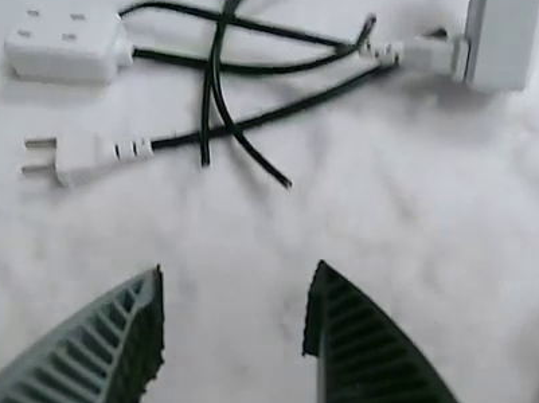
[request] The small white socket at pixel (65, 47) — how wide is it in reality in cm?
[reply] 3.0 cm
[request] I need the length of the small white socket at pixel (65, 47). Use cm.
[reply] 5.5 cm
[request] What distance separates the loose two-prong plug at pixel (57, 160) from the camera in cm?
[reply] 23.7 cm
